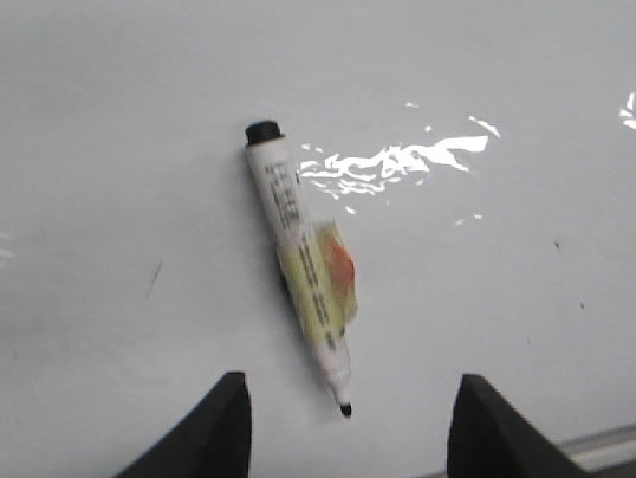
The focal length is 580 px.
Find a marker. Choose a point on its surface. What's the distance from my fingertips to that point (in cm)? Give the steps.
Where the fingertips would meet: at (349, 414), depth ~ 11.6 cm
Marker: at (316, 263), depth ~ 22.2 cm
Forward = object depth - fingertip depth = 22.2 - 11.6 = 10.6 cm
Right of the fingertips ~ -1.3 cm
Down from the fingertips ~ -2.7 cm
Total distance = sqrt(forward**2 + right**2 + down**2) = sqrt(10.6**2 + (-1.3)**2 + (-2.7)**2) = 11.0 cm
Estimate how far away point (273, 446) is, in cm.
26.9
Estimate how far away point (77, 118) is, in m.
0.225
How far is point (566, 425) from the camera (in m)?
0.290
